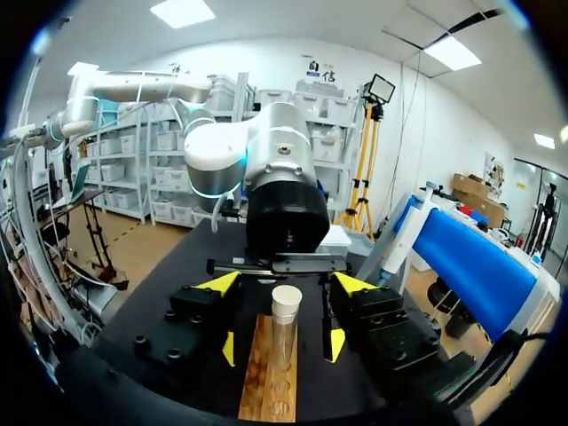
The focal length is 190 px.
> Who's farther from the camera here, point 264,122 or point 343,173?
point 343,173
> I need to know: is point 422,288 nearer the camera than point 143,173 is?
yes
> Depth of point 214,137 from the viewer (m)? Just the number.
0.25
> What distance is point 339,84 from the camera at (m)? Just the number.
1.93
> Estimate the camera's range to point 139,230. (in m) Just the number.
1.83
